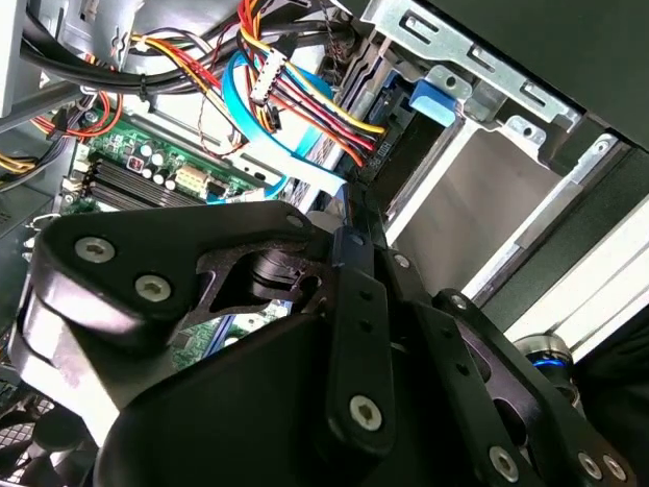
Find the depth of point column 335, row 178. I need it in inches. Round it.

~7 in

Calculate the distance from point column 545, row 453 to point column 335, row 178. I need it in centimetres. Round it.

~12 cm

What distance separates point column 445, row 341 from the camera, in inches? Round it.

~4 in

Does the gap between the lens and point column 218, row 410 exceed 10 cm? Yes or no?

no

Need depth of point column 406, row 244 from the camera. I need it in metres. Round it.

~0.31 m

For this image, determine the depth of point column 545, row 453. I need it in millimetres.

~86 mm

